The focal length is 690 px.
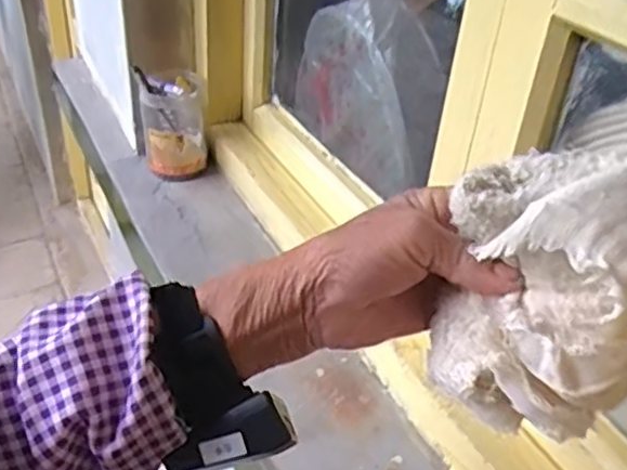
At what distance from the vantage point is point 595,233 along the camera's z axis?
0.311 meters

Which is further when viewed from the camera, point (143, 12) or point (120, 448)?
point (143, 12)

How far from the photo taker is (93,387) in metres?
0.333

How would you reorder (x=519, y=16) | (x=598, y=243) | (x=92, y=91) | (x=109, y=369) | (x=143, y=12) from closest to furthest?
1. (x=598, y=243)
2. (x=109, y=369)
3. (x=519, y=16)
4. (x=143, y=12)
5. (x=92, y=91)

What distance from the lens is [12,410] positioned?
13.05 inches

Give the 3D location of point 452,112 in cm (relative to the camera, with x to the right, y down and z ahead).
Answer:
(10.8, -9.6, 56.4)

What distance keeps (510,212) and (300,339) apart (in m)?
0.128

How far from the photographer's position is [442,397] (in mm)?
580

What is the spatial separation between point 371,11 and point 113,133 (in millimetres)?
510

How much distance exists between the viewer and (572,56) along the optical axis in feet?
1.540

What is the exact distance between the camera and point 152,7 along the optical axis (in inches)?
36.20

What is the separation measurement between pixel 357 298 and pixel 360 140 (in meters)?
0.435

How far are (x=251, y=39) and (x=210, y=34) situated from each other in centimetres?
5.7

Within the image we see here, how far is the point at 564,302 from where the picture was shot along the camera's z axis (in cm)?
34.0

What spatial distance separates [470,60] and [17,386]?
393mm

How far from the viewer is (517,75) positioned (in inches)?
19.59

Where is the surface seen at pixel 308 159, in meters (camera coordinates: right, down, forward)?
(-0.008, -0.089, 0.831)

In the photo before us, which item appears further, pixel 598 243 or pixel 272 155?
pixel 272 155

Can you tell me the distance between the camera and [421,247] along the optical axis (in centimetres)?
35.4

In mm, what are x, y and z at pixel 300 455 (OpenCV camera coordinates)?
(-12, 189, 584)

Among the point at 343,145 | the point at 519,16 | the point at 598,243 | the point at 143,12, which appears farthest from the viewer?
the point at 143,12

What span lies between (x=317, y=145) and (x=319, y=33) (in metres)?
0.128

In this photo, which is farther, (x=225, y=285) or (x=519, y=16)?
(x=519, y=16)
